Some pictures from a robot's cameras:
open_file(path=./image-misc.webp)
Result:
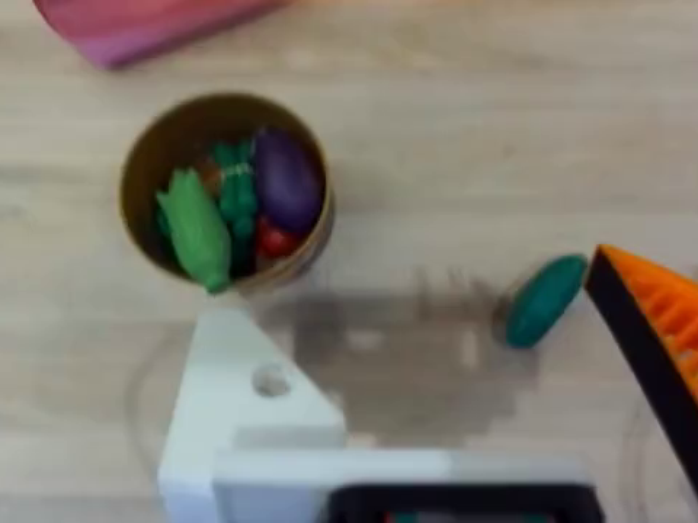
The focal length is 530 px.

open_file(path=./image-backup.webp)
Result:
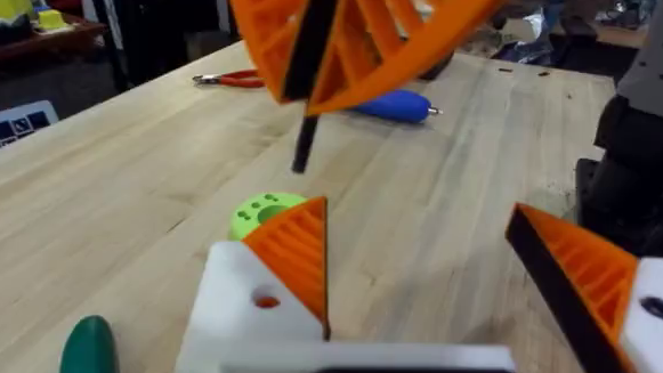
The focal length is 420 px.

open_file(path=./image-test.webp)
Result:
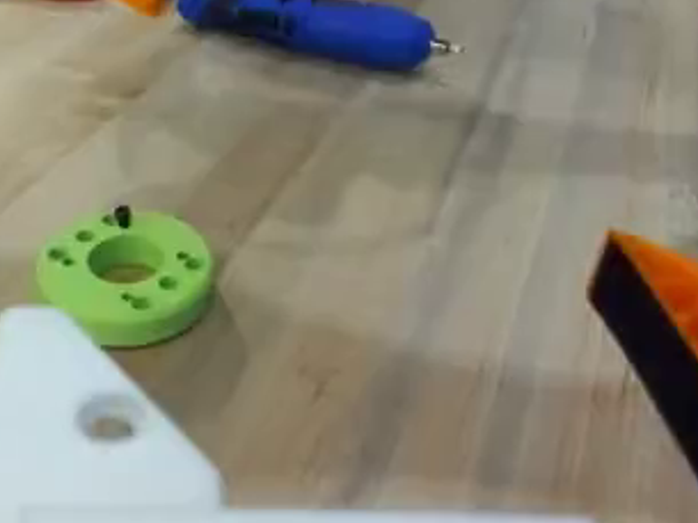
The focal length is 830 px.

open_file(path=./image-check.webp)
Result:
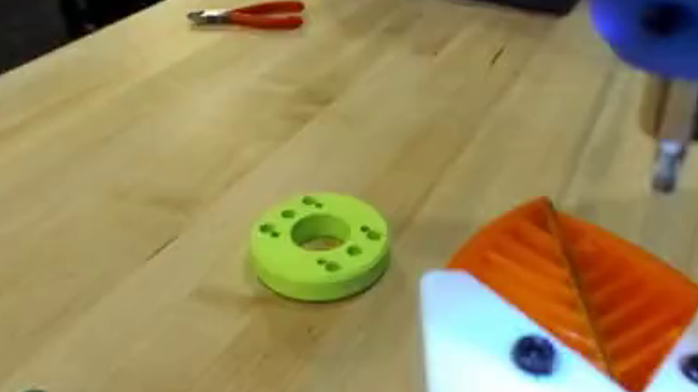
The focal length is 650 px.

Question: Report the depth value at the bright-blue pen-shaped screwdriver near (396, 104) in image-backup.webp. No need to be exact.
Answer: 62cm

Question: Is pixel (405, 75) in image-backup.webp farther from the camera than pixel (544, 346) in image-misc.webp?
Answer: No

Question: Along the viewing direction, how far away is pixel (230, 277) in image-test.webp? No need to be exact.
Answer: 44cm

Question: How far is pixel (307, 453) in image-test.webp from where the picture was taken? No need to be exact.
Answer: 36cm

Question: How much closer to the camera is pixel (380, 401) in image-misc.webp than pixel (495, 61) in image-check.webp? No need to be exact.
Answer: 25cm

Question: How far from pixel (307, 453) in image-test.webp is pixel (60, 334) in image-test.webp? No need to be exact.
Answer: 22cm

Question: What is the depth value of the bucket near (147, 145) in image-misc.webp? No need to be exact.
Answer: 38cm

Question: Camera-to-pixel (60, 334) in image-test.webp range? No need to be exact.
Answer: 15cm

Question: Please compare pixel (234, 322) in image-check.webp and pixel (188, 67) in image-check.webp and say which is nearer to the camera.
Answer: Pixel (234, 322) in image-check.webp

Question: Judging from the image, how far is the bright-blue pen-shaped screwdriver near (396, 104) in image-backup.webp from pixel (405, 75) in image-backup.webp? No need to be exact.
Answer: 52cm

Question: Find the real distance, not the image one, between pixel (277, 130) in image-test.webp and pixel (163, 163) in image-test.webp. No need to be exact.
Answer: 9cm

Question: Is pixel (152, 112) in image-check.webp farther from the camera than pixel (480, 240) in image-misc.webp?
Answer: Yes

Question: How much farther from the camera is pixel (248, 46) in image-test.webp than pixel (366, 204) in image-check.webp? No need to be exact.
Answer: 22cm

